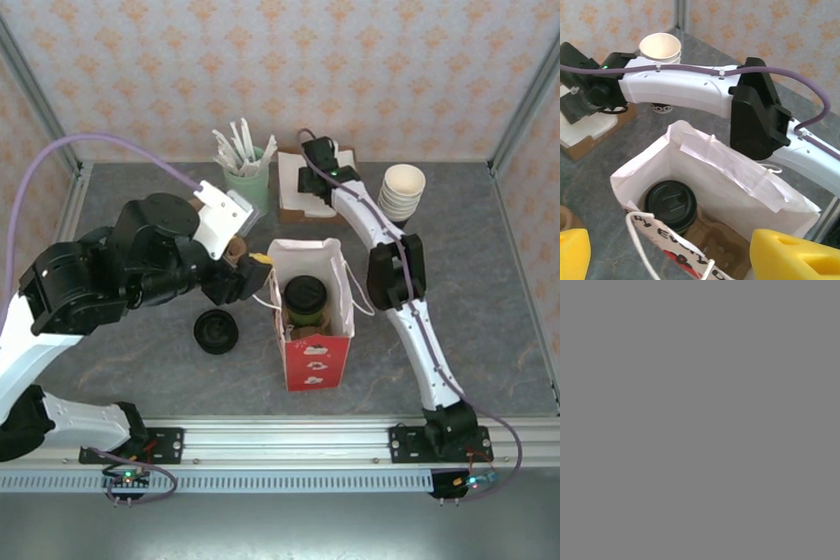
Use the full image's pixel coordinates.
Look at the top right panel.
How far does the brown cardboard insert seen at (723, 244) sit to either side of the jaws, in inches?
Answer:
Right by 4.0 inches
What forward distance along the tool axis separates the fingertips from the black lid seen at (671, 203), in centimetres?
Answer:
25.3 centimetres
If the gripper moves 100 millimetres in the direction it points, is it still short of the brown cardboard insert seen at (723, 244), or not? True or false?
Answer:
True
